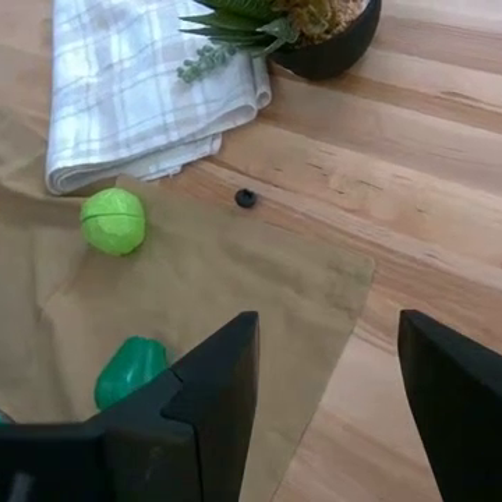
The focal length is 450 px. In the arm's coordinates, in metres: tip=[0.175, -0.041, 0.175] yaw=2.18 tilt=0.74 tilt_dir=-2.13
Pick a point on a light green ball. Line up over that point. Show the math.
Light green ball: pixel (113, 218)
Where the gripper would land: (410, 368)
Offset right in the picture ~ -0.205 m
Offset up in the picture ~ 0.111 m
Picture right, in the arm's axes = (cos(yaw), sin(yaw)) = (cos(2.18), sin(2.18)) = (-0.572, 0.820)
Picture up, in the arm's axes = (-sin(yaw), cos(yaw)) = (-0.820, -0.572)
Move = offset right * picture right + offset up * picture up = -0.205 * (-0.572, 0.820) + 0.111 * (-0.820, -0.572) = (0.026, -0.232) m
Target = tip + move = (0.175, -0.041) + (0.026, -0.232) = (0.201, -0.273) m
Length of the move = sqrt(0.026**2 + (-0.232)**2) = 0.233 m
Lined up to begin with (within 0.02 m)? 0.233 >= 0.02, so no
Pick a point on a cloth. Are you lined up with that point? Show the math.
Cloth: pixel (138, 123)
Where the gripper would land: (410, 368)
Offset right in the picture ~ -0.203 m
Offset up in the picture ~ 0.202 m
Picture right, in the arm's axes = (cos(yaw), sin(yaw)) = (cos(2.18), sin(2.18)) = (-0.572, 0.820)
Picture up, in the arm's axes = (-sin(yaw), cos(yaw)) = (-0.820, -0.572)
Move = offset right * picture right + offset up * picture up = -0.203 * (-0.572, 0.820) + 0.202 * (-0.820, -0.572) = (-0.050, -0.282) m
Target = tip + move = (0.175, -0.041) + (-0.050, -0.282) = (0.125, -0.323) m
Length of the move = sqrt((-0.050)**2 + (-0.282)**2) = 0.286 m
Lined up (within 0.02 m)? 0.286 >= 0.02, so no
